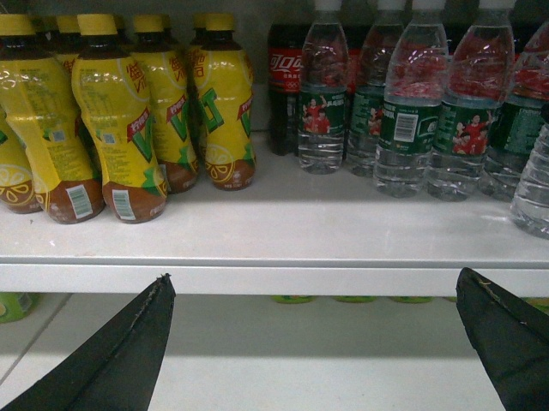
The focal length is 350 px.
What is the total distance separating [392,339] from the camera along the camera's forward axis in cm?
55.6

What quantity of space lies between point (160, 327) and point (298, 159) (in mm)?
477

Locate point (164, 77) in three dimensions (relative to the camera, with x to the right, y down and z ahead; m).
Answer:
(-0.127, -0.148, 0.373)

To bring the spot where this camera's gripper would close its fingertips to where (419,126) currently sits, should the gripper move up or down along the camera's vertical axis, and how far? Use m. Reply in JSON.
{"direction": "up", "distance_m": 0.120}

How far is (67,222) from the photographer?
1.255ft

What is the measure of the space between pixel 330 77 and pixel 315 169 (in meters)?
0.127

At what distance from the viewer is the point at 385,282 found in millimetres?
333

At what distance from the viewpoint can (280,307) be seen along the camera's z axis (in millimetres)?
615

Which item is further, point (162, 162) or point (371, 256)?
point (162, 162)

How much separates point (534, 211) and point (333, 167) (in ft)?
0.807

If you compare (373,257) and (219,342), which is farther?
(219,342)

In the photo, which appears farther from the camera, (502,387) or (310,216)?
(310,216)

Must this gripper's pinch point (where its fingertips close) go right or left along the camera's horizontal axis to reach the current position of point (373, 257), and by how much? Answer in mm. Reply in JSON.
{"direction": "right", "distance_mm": 81}

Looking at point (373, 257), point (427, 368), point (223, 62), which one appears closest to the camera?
point (373, 257)

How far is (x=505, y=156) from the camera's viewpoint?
0.404m

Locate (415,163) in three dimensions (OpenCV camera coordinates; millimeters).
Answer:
(161, -59, 411)

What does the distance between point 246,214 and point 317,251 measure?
0.104m

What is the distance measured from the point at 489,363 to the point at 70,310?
0.693m

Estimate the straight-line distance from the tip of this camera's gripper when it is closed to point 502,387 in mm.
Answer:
53

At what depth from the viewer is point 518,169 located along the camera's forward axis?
0.400 m

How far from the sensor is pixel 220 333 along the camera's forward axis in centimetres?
56.9

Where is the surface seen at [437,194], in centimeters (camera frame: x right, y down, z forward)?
(19.7, -2.3, 43.4)

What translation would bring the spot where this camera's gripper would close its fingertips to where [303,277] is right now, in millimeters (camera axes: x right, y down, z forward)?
(12, 40, 231)

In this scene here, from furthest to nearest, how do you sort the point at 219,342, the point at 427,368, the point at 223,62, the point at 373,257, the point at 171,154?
the point at 219,342 > the point at 427,368 > the point at 171,154 > the point at 223,62 > the point at 373,257

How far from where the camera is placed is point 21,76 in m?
0.306

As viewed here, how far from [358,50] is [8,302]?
2.225ft

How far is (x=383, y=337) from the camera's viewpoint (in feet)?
1.834
